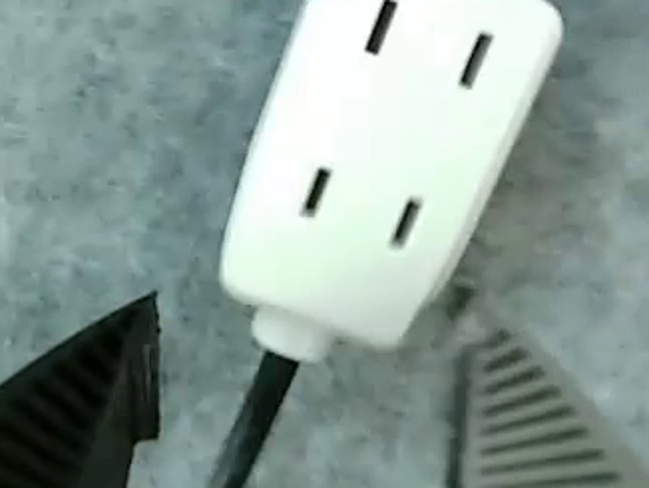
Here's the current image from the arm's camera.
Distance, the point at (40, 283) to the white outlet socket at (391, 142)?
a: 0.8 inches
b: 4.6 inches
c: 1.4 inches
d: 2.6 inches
d
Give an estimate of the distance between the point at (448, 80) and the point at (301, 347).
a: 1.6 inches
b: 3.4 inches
a
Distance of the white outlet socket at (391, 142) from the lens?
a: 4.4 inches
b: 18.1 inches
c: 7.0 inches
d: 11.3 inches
a
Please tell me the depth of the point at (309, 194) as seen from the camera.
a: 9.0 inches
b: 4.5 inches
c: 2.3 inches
b
